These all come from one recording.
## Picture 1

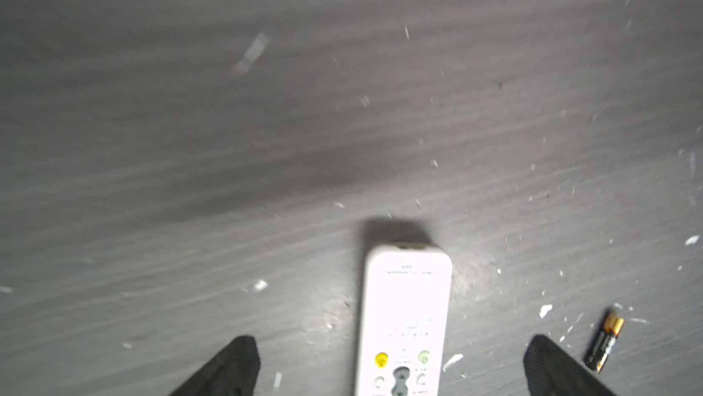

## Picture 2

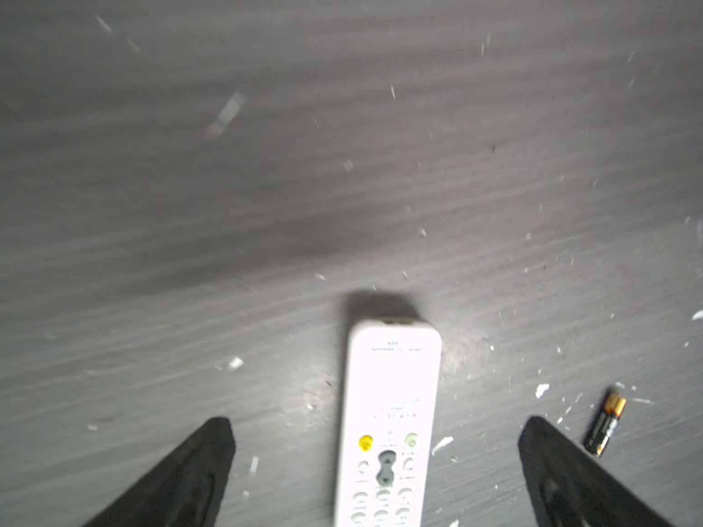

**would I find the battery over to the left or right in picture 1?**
right

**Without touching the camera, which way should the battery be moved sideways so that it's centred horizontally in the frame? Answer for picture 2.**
left

